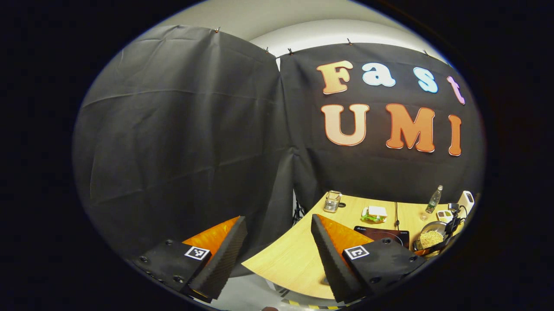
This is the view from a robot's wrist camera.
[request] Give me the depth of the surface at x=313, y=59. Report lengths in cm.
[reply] It's roughly 71.6 cm from the lens.
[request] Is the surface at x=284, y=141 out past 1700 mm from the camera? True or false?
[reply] False
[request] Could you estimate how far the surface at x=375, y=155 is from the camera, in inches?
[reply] The camera is 26.0 in from the surface at x=375, y=155.
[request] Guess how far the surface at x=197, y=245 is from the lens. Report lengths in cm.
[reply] Looks like 6.9 cm.
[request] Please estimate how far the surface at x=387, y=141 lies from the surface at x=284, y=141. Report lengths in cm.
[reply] Roughly 65.6 cm in a straight line.
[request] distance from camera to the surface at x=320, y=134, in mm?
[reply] I'd estimate 874 mm.
